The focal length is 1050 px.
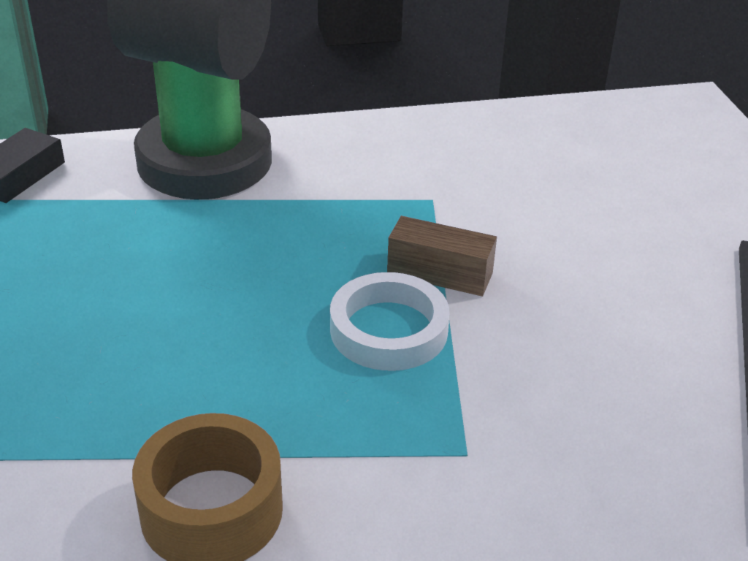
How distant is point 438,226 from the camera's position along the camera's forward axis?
38.24 inches

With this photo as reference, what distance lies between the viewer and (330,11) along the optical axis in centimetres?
297.2

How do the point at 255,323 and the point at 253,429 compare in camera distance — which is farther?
the point at 255,323

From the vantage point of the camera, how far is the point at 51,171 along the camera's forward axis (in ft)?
3.622

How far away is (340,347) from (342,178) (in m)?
0.273

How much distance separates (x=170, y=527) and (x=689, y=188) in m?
0.677

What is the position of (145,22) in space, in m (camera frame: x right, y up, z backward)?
(-0.213, 0.240, -0.978)

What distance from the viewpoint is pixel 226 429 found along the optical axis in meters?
0.761

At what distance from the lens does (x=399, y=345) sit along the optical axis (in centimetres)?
86.9

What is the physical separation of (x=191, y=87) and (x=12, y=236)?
0.737 feet

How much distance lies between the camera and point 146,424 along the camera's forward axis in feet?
2.710

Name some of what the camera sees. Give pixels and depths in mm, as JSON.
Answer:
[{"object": "block", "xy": [442, 255], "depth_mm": 947}]

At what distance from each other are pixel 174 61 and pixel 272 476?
1.507ft

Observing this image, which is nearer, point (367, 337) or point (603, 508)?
point (603, 508)

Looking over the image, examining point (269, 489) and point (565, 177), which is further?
point (565, 177)

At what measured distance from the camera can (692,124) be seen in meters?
1.217

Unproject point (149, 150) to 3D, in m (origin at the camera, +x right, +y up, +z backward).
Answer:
(-0.230, 0.133, -1.077)

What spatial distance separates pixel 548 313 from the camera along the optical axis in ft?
3.100
